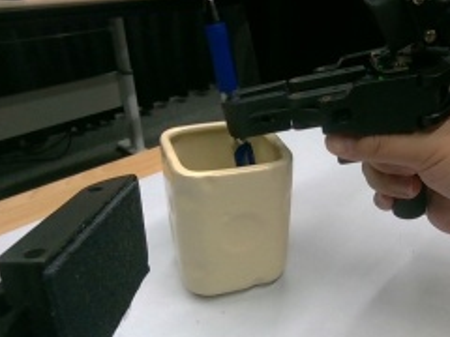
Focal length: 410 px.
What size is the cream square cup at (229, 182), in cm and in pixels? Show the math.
Physical size ≈ 12.9 cm
Endpoints: (221, 122), (245, 289)
Size in the image = √((245 - 221)² + (289 - 122)²) = 169 px
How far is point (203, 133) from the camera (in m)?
0.310
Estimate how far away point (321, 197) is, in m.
0.436
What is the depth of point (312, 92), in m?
0.239
